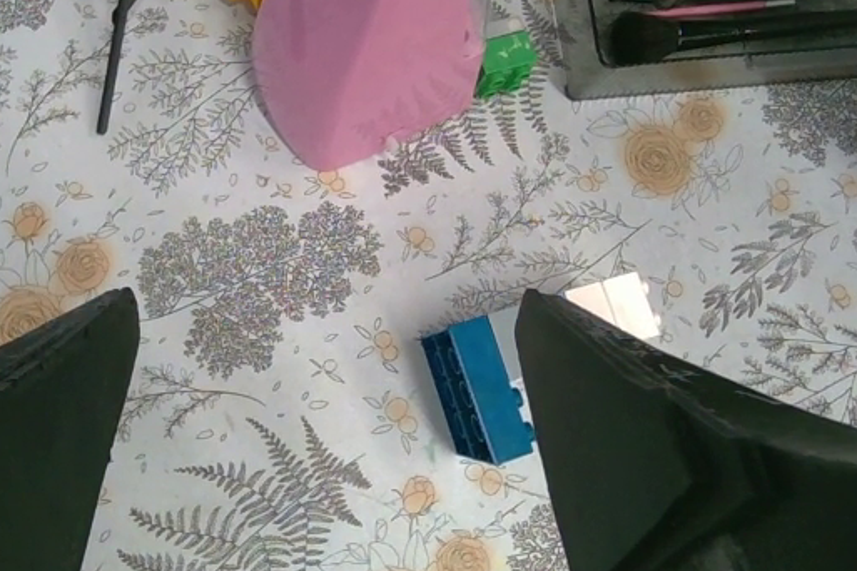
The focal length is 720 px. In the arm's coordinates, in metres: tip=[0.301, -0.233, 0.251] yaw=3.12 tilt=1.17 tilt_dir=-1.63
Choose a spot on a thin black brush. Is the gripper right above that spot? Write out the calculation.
Thin black brush: at (650, 37)
Spot straight below the gripper: (290, 385)
Error right in the image ≈ 0.210 m
Error up in the image ≈ 0.201 m
Image right, in the arm's axes = (cos(yaw), sin(yaw)) = (cos(3.12), sin(3.12)) = (-1.000, 0.022)
Image up, in the arm's axes = (-sin(yaw), cos(yaw)) = (-0.022, -1.000)
Move = error right * image right + error up * image up = 0.210 * (-1.000, 0.022) + 0.201 * (-0.022, -1.000) = (-0.214, -0.196) m
Target = tip + move = (0.301, -0.233) + (-0.214, -0.196) = (0.087, -0.429) m
Length of the move = sqrt((-0.214)^2 + (-0.196)^2) = 0.290 m
Lined up (within 0.02 m)? 0.290 >= 0.02, so no
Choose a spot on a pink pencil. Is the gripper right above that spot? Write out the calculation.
Pink pencil: at (705, 10)
Spot straight below the gripper: (290, 385)
Error right in the image ≈ 0.246 m
Error up in the image ≈ 0.219 m
Image right, in the arm's axes = (cos(yaw), sin(yaw)) = (cos(3.12), sin(3.12)) = (-1.000, 0.022)
Image up, in the arm's axes = (-sin(yaw), cos(yaw)) = (-0.022, -1.000)
Move = error right * image right + error up * image up = 0.246 * (-1.000, 0.022) + 0.219 * (-0.022, -1.000) = (-0.251, -0.214) m
Target = tip + move = (0.301, -0.233) + (-0.251, -0.214) = (0.050, -0.447) m
Length of the move = sqrt((-0.251)^2 + (-0.214)^2) = 0.330 m
Lined up (within 0.02 m)? 0.330 >= 0.02, so no
